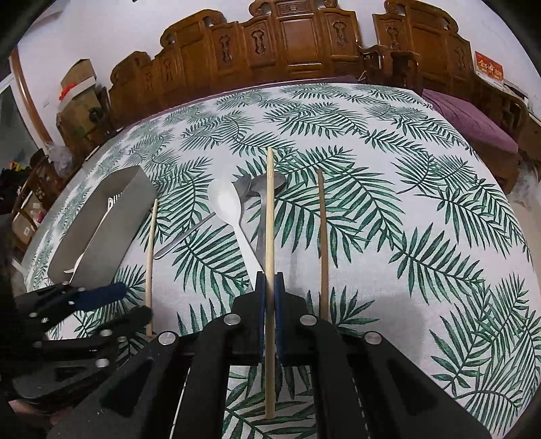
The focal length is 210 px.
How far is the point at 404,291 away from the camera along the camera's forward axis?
135 mm

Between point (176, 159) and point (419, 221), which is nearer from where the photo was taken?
point (419, 221)

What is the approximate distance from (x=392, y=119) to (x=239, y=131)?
0.976 ft

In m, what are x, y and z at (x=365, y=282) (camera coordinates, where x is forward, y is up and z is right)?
(0.149, -0.043, 0.076)

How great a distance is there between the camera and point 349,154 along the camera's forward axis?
0.25 m

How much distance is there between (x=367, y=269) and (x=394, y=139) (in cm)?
23.3

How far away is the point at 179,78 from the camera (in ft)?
3.63

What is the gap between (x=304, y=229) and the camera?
0.19 m

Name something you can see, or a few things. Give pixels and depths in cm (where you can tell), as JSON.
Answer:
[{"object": "pale chopstick", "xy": [269, 216]}, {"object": "desk", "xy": [389, 270], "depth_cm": 14.9}]

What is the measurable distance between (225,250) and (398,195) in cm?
19.2

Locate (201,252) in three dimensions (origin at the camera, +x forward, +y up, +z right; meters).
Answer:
(0.200, -0.025, -0.068)

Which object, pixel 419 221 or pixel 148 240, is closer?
pixel 419 221

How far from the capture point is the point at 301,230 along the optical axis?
0.633 feet

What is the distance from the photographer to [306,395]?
0.348ft

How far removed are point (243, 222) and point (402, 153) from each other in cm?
23.8

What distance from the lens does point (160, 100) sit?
1234 millimetres

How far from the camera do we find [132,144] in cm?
53.8

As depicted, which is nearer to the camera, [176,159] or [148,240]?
[148,240]
